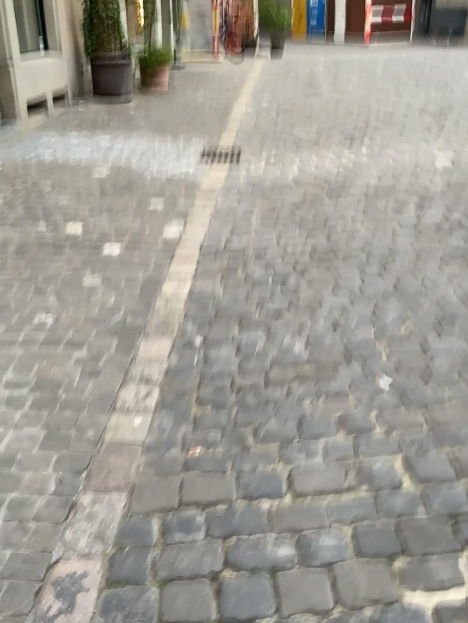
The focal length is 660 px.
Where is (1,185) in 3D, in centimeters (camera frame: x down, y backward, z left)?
(-93, -486, 172)

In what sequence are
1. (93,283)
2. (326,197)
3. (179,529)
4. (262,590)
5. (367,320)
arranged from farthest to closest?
(326,197)
(93,283)
(367,320)
(179,529)
(262,590)

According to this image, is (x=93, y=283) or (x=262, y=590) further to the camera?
(x=93, y=283)

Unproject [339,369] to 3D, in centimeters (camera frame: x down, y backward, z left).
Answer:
(23, -256, -41)

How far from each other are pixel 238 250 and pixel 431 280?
1.10 meters

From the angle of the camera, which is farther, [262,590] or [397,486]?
[397,486]

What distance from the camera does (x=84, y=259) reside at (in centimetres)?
364

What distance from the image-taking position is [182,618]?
163 centimetres

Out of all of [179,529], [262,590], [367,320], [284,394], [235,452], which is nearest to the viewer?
[262,590]

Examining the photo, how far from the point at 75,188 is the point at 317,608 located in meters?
3.81

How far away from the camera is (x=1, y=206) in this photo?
4431 millimetres

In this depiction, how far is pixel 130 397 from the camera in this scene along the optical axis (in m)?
2.49

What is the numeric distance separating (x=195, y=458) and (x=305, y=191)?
9.41 feet

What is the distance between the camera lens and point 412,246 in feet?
11.8

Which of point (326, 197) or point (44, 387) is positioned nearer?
point (44, 387)

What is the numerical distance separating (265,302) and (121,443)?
114 cm

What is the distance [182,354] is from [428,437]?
42.2 inches

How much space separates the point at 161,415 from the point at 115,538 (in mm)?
587

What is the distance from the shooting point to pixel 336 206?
14.1 feet

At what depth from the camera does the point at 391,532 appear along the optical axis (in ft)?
5.94

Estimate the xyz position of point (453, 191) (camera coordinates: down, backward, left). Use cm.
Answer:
(-81, -442, -147)

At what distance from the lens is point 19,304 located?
3136mm

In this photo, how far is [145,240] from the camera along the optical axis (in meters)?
3.92
